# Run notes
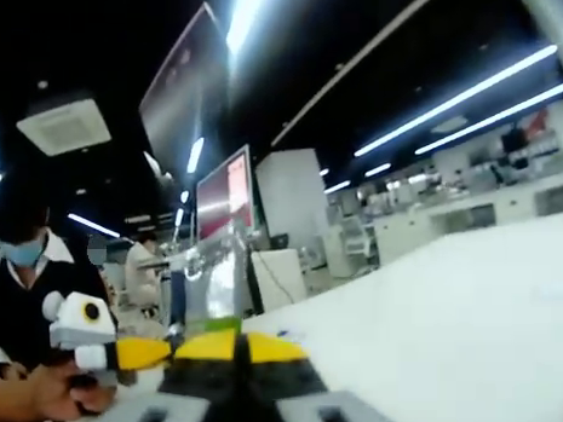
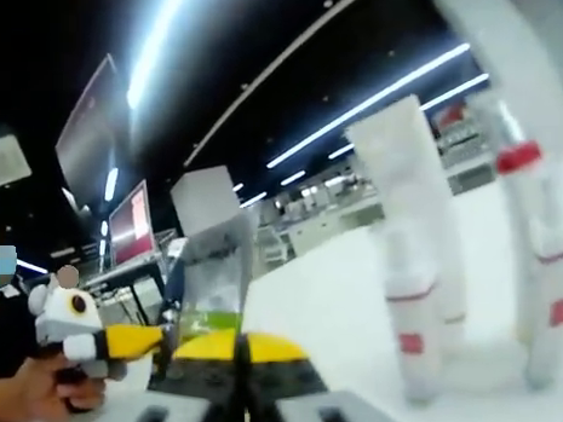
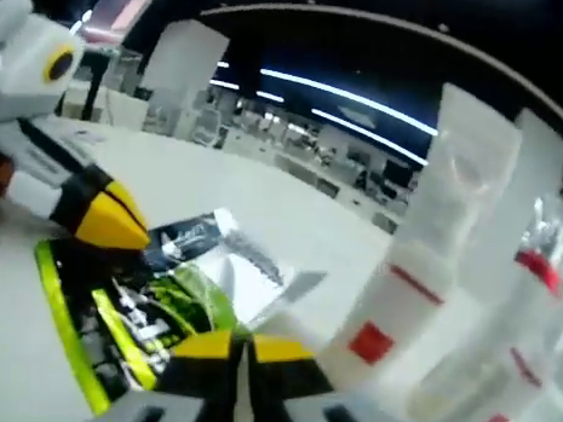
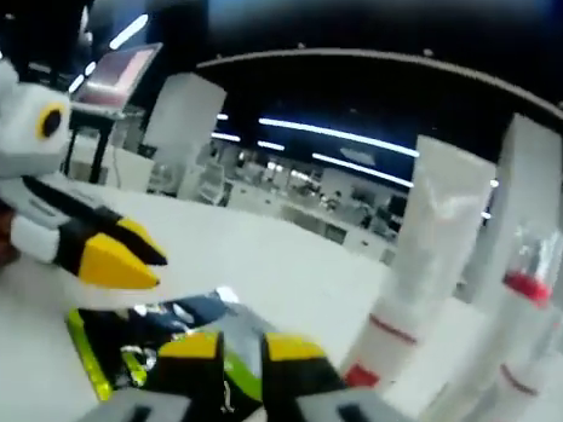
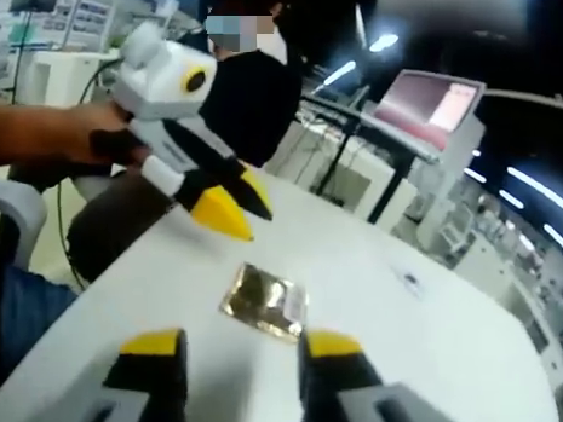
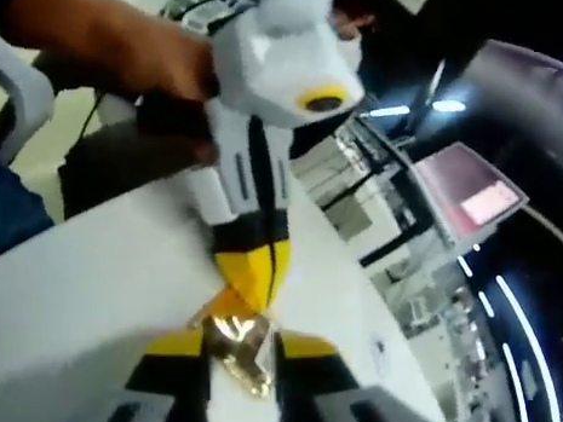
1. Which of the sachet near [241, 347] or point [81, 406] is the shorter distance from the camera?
Between the sachet near [241, 347] and point [81, 406], the one that comes first in depth is point [81, 406].
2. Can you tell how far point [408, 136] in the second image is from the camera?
The z-distance from the camera to point [408, 136] in the second image is 0.5 feet.
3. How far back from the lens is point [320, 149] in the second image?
Measured from the camera, point [320, 149] in the second image is 19.3 feet away.
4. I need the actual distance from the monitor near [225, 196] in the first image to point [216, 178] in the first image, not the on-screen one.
Measured point to point, the monitor near [225, 196] in the first image and point [216, 178] in the first image are 0.3 feet apart.
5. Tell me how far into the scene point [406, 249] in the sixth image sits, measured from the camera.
From the lens, point [406, 249] in the sixth image is about 6.0 feet away.
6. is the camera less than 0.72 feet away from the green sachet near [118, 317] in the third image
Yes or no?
Yes.
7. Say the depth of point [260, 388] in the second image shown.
The z-distance from the camera to point [260, 388] in the second image shown is 0.2 feet.
